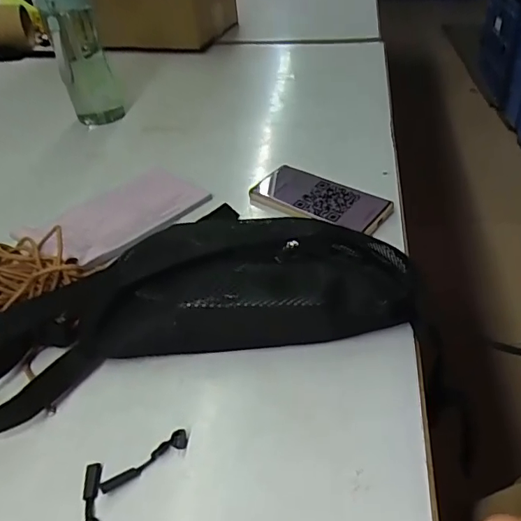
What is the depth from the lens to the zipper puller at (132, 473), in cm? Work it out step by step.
Opposite edges: (99, 487), (187, 435)
Real size across the line of sight ≈ 7.3 cm
Size in the image = √((187 - 99)² + (487 - 435)²) = 102 px
Focal length ≈ 480 px
Distance from the camera = focal length × real size / size in the image = 480 × 7.3 / 102 = 34.4 cm
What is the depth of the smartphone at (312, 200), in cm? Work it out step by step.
Opposite edges: (259, 181), (383, 223)
Real size across the line of sight ≈ 15.8 cm
Size in the image = √((383 - 259)² + (223 - 181)²) = 131 px
Distance from the camera = focal length × real size / size in the image = 480 × 15.8 / 131 = 57.9 cm
